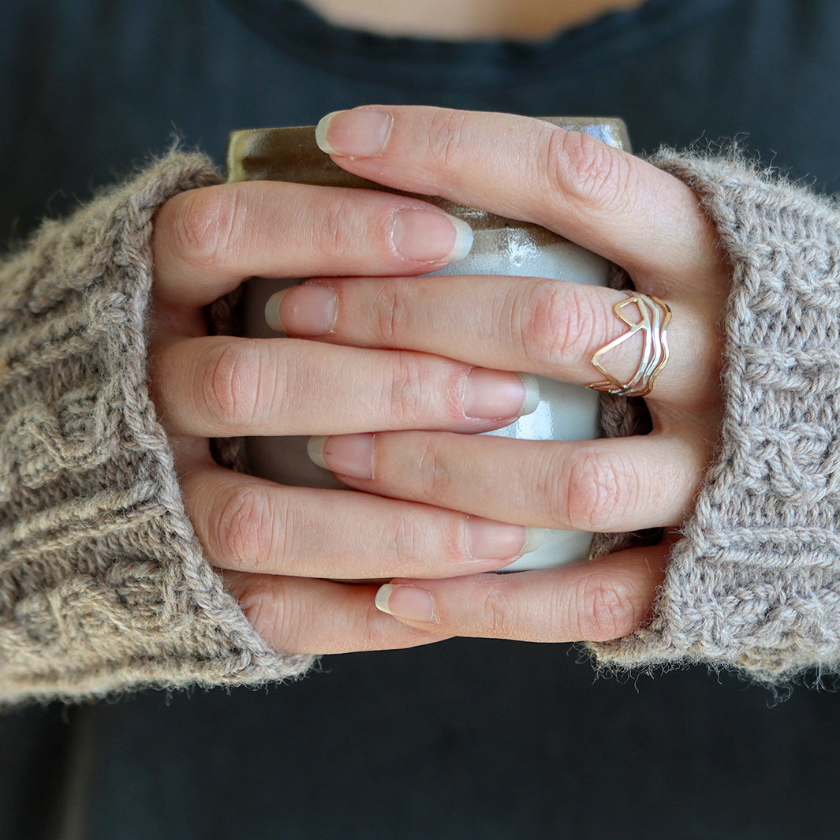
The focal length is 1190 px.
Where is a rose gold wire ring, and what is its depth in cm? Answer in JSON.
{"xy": [649, 346], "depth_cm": 20.7}
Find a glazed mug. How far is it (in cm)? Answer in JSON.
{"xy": [482, 258], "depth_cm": 20.4}
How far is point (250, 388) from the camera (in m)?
0.210
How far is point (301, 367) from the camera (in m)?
0.211
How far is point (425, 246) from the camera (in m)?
0.200
